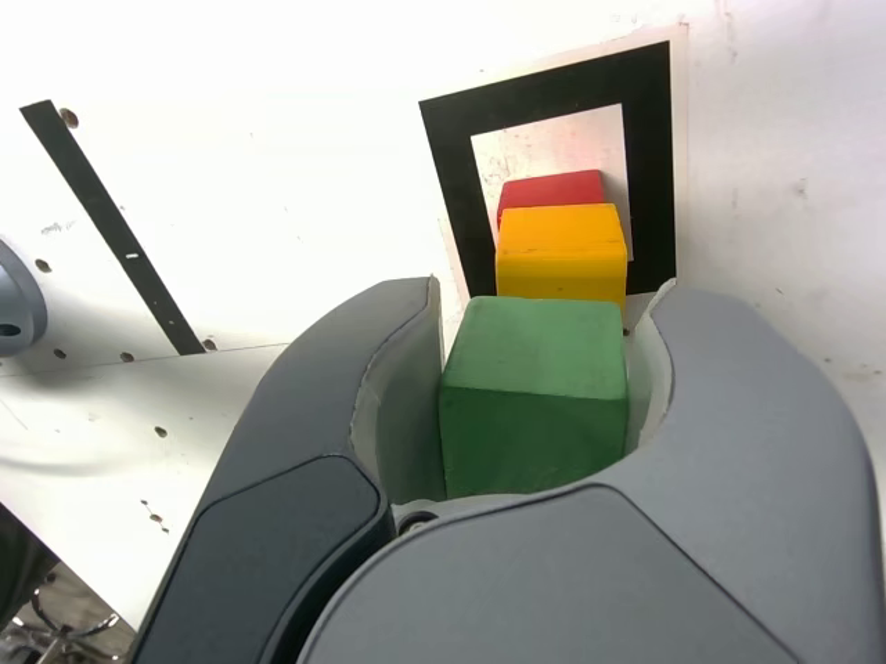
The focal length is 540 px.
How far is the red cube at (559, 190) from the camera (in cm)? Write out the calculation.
True size ≈ 4.3 cm
Endpoints: (498, 202), (604, 182)
Size in pixels = √((604 − 498)² + (202 − 182)²) = 108 px
Distance = focal length × true size / size in pixels = 540 × 4.3 / 108 = 21.5 cm
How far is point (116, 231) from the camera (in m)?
0.29
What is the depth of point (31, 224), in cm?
29.5
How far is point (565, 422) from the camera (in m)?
0.11
